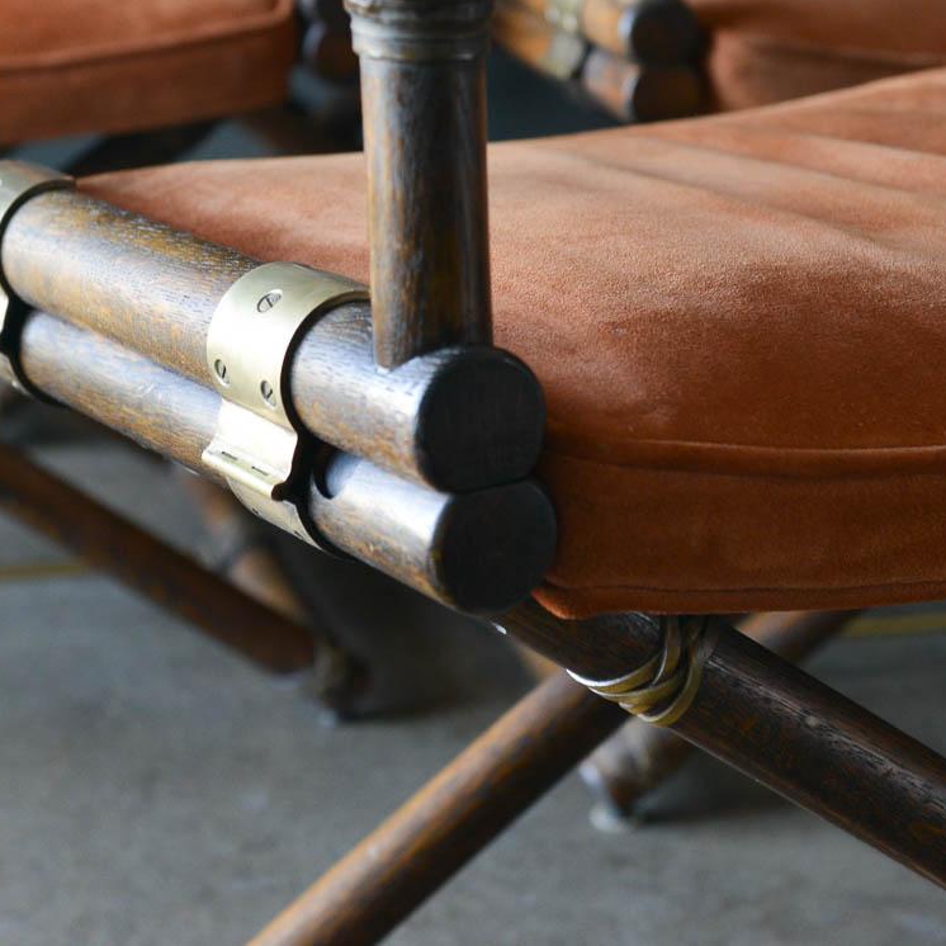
I'm curious how long the brass strap bracket seen at (x=263, y=387) is. Use m.
=> 0.10
Looking at this photo, what's the depth of the brass strap bracket seen at (x=263, y=387)? Use m.
=> 1.28
Give me the depth of the vertical chair post seen at (x=421, y=62). Use m.
=> 1.20
